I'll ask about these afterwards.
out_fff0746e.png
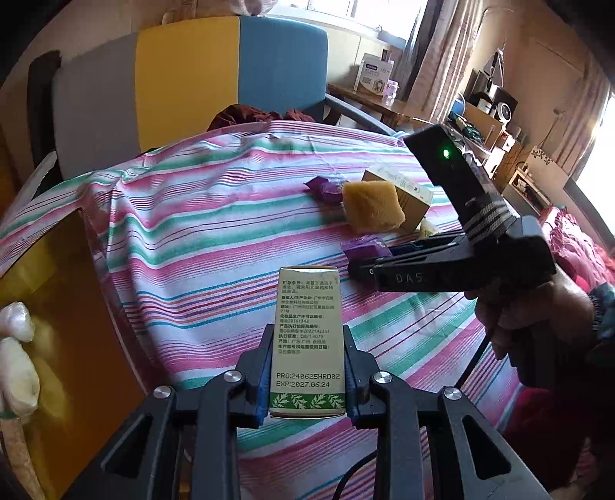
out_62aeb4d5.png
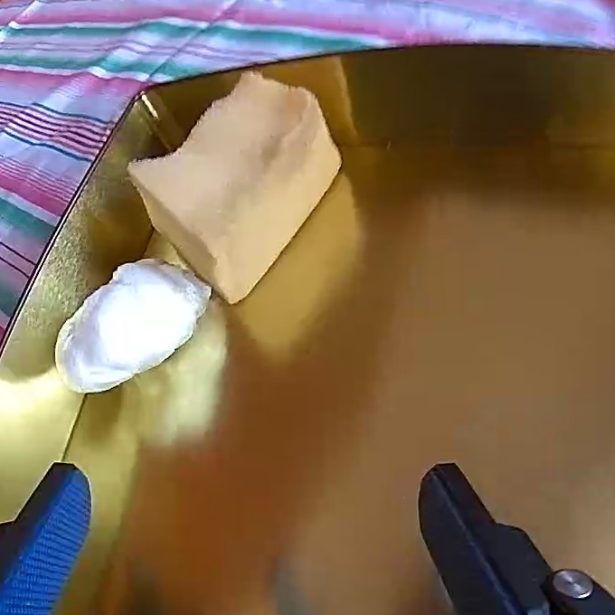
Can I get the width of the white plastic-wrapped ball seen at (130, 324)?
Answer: 3.7 cm
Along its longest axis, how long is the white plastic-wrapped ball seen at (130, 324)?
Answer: 6.4 cm
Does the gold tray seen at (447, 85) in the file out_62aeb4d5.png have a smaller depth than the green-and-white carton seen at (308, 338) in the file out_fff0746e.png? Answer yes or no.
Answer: no
